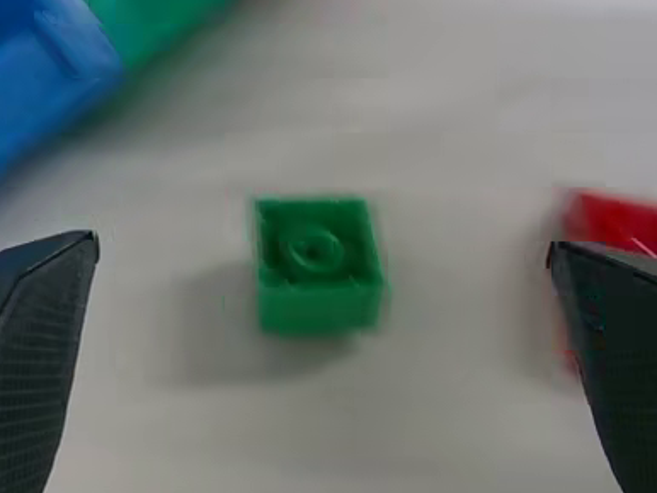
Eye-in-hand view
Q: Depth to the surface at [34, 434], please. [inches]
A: 2.9 in.
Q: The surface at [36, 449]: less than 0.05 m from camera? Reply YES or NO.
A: NO.
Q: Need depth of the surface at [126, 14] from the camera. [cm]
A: 20.5 cm.
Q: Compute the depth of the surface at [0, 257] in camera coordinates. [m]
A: 0.080 m.
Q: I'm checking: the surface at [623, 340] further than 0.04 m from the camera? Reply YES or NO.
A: YES.
